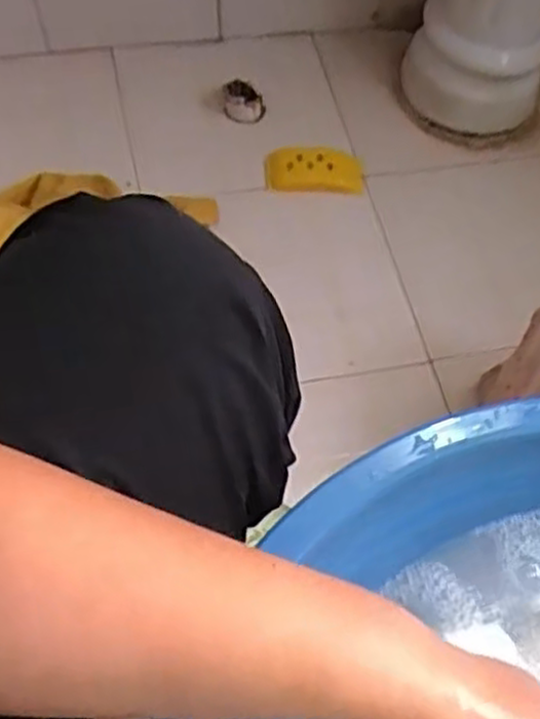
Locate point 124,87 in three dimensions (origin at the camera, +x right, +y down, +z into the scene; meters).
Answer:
(-0.205, -0.387, 1.166)

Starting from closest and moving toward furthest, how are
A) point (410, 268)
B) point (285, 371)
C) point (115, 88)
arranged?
point (285, 371) → point (410, 268) → point (115, 88)

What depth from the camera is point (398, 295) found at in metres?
0.998

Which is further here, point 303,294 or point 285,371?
point 303,294

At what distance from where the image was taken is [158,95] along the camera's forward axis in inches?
45.96

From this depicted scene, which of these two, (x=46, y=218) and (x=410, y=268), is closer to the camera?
(x=46, y=218)

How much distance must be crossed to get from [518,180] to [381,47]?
0.321 metres

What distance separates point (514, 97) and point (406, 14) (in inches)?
10.75

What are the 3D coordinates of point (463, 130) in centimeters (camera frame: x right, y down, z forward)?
(28.0, -33.0, 114.0)

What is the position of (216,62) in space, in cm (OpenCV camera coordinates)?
(-7.5, -42.4, 115.9)

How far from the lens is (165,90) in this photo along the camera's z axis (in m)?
1.173

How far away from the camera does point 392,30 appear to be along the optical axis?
1.279 metres

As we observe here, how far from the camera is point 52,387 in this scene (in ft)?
1.315

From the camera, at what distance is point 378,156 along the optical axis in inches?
44.70

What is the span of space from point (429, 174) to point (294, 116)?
0.210 meters

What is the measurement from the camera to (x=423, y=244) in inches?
42.08

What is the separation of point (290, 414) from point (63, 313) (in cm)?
14.3

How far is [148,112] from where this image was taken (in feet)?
3.817

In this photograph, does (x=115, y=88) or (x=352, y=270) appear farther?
(x=115, y=88)

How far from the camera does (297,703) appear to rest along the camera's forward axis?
1.019 feet

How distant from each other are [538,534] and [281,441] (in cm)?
17.2

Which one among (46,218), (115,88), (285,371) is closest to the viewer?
(46,218)

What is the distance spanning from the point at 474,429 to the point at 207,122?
32.91 inches
